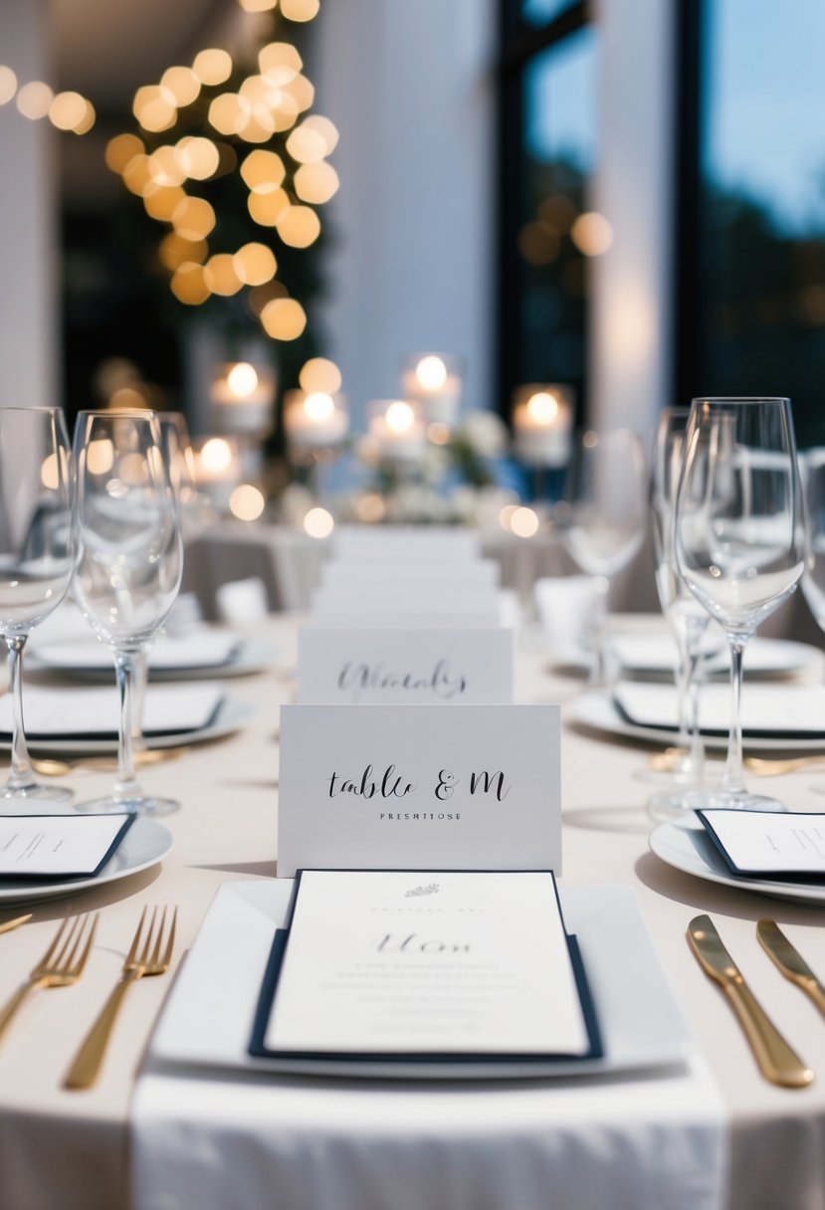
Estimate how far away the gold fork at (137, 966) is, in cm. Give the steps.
Endpoints: (170, 907), (84, 1090)
True size ≈ 10.1 cm
Size in pixels = sqrt((170 - 84)^2 + (1090 - 907)^2) = 202 px
Focal length ≈ 1230 px
Distance = focal length * true size / size in pixels = 1230 * 10.1 / 202 = 61.5 cm
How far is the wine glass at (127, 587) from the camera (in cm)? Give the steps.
Endpoints: (135, 409), (127, 810)
True size ≈ 29.9 cm
Size in pixels = sqrt((135 - 127)^2 + (810 - 409)^2) = 401 px
Distance = focal length * true size / size in pixels = 1230 * 29.9 / 401 = 91.7 cm
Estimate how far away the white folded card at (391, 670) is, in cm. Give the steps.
Endpoints: (297, 665), (513, 665)
True size ≈ 17.4 cm
Size in pixels = 513 - 297 = 216 px
Distance = focal length * true size / size in pixels = 1230 * 17.4 / 216 = 99.1 cm
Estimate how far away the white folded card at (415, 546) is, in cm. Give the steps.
Endpoints: (333, 544), (479, 544)
True size ≈ 17.5 cm
Size in pixels = 479 - 333 = 146 px
Distance = focal length * true size / size in pixels = 1230 * 17.5 / 146 = 147.4 cm
